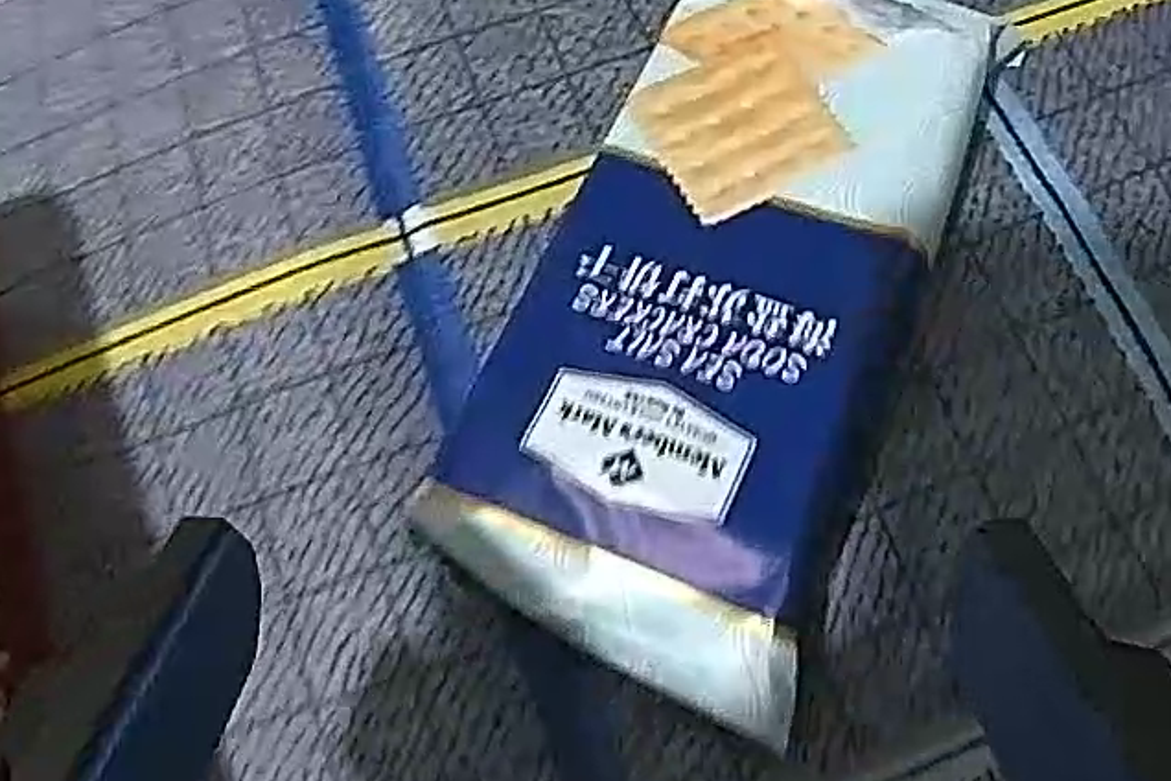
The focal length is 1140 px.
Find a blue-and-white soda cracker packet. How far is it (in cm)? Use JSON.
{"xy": [663, 435], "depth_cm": 15.0}
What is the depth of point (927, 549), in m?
0.154
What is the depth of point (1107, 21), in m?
0.197
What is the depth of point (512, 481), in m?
0.150
